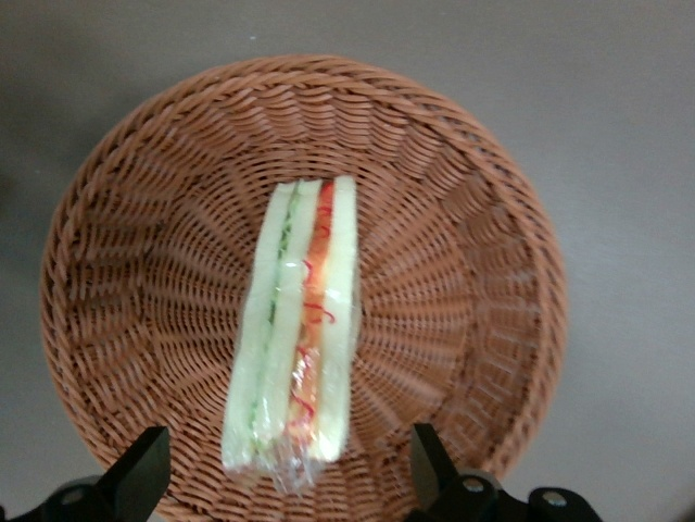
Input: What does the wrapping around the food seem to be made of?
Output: It seems to be made of clear plastic.
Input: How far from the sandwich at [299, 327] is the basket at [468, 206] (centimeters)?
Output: 12.3 cm
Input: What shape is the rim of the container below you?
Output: Round, roughly circular
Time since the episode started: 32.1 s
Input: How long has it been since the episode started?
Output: 32.1 s
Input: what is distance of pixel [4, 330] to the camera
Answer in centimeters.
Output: 29.0 cm
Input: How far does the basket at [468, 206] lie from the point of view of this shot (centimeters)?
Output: 24.1 cm
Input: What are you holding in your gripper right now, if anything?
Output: I'm not holding anything; the gripper's jaws are open and empty.
